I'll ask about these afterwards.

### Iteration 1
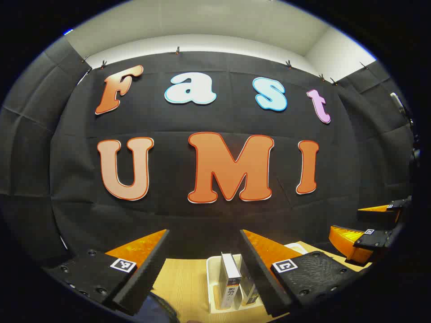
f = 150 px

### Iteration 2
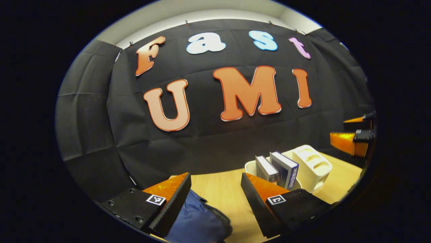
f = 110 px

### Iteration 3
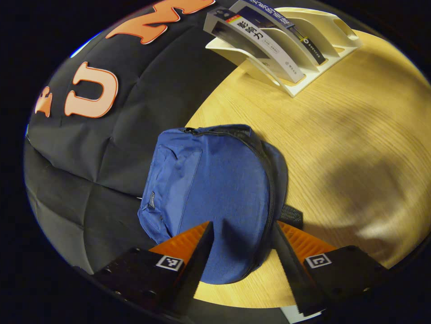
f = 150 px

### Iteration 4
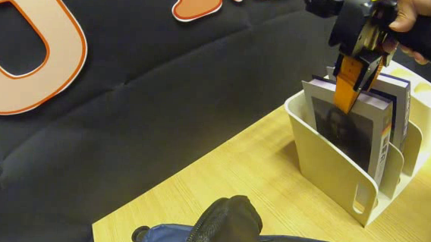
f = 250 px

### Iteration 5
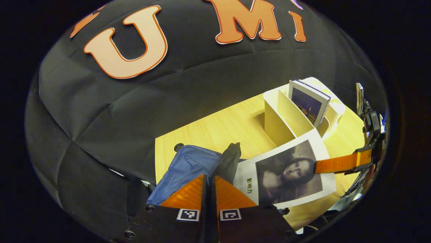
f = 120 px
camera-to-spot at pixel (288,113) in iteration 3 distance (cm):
24
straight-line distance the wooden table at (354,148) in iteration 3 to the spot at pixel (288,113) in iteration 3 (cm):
15
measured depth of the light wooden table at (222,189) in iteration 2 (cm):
52
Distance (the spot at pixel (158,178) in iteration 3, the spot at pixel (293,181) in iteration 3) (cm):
31
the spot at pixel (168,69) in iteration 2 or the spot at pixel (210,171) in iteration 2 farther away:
spot at pixel (210,171) in iteration 2
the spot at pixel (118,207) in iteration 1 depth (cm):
56
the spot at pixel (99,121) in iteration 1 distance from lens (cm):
57
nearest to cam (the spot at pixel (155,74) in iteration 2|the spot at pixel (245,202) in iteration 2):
spot at pixel (245,202) in iteration 2
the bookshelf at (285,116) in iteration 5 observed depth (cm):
47
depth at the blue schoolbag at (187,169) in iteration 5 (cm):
35
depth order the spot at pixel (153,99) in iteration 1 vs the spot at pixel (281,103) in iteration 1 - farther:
spot at pixel (281,103) in iteration 1
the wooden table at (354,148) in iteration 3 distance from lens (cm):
12
